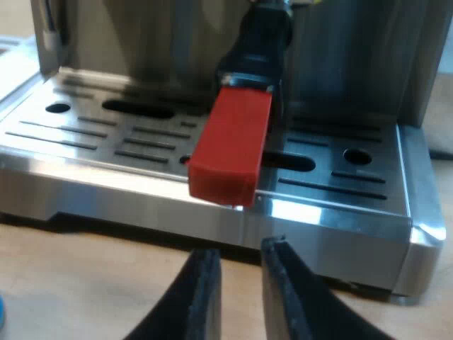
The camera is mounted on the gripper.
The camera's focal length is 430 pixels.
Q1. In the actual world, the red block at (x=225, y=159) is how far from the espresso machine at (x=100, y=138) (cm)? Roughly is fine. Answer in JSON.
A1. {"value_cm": 19}

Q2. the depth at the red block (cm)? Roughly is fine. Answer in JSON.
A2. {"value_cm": 13}

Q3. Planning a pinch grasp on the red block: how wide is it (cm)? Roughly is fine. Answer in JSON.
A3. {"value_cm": 2}

